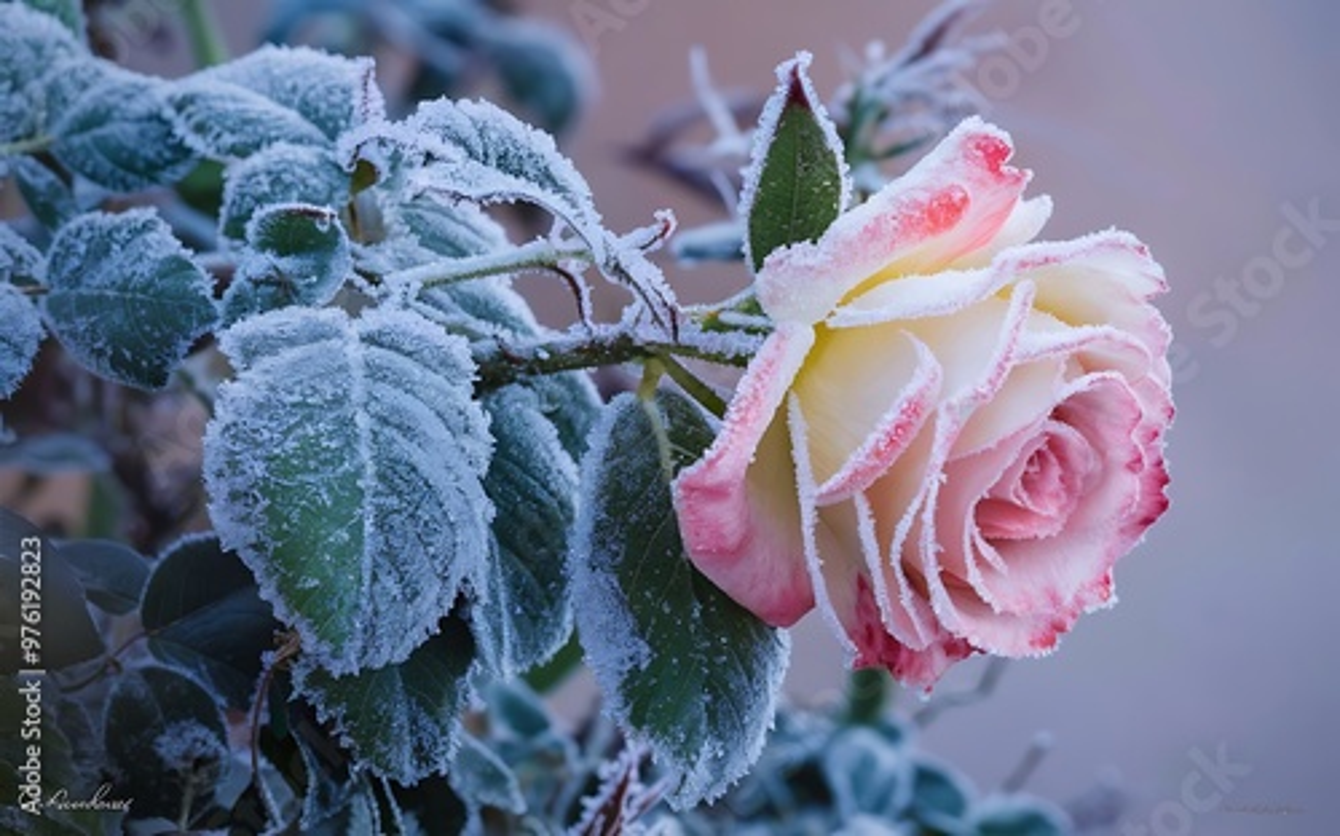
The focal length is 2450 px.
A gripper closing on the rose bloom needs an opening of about 0.08 metres.
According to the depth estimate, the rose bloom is 0.39 metres from the camera.
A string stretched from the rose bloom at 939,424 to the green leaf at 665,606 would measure 0.06 metres.
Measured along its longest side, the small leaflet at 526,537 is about 0.05 metres.
